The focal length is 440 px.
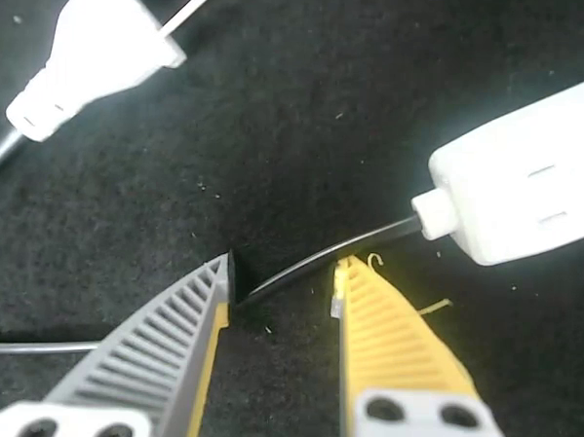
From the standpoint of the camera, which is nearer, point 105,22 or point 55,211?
point 105,22

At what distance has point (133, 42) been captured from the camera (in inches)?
3.43

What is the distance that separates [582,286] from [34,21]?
0.500ft

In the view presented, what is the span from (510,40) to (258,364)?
0.344 ft

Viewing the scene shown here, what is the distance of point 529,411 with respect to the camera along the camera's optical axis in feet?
0.454

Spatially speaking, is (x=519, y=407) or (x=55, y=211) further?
(x=519, y=407)

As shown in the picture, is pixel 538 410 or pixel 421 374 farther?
pixel 538 410

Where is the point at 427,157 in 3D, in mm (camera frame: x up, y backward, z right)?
(15, -111, 33)

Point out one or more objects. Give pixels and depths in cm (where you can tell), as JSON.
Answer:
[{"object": "black cord", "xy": [352, 245]}, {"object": "two-prong plug", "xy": [95, 43], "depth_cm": 8.7}, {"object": "outlet socket", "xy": [523, 179], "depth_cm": 9.3}]

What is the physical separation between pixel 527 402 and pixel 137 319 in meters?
0.117

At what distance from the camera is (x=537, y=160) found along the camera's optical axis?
9.1 cm

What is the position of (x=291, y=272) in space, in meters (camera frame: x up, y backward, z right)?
(-0.014, -0.117, 0.000)

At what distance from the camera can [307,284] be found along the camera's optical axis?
0.395 ft

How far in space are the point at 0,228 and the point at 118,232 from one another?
1.13 inches

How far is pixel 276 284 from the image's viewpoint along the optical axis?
0.388 feet

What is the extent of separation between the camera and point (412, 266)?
4.74 inches

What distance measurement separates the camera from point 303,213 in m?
0.113

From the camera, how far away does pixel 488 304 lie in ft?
0.412
